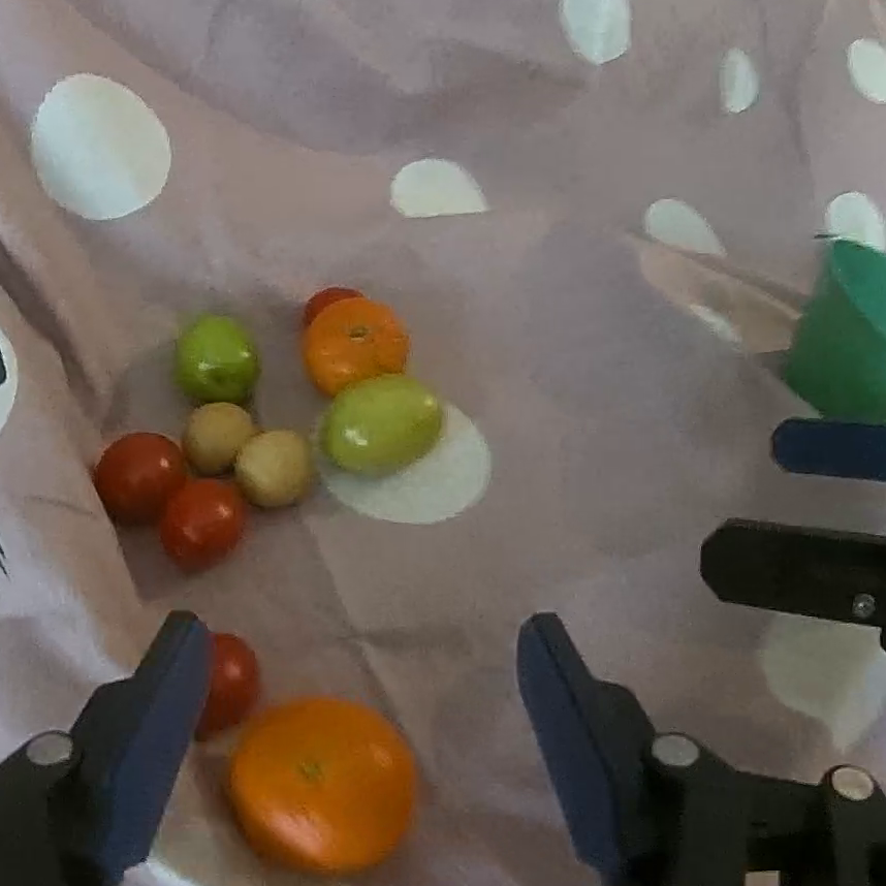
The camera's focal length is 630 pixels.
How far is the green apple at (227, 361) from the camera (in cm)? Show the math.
Real span ≈ 3.3 cm
Edges: (175, 358), (259, 363)
Span in pixels = sqrt((259 - 175)^2 + (363 - 358)^2) = 84 px
Depth = focal length * real span / span in pixels = 630 * 3.3 / 84 = 24.8 cm
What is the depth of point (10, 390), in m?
0.17
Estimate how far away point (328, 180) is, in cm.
31.1
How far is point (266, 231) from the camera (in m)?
0.28
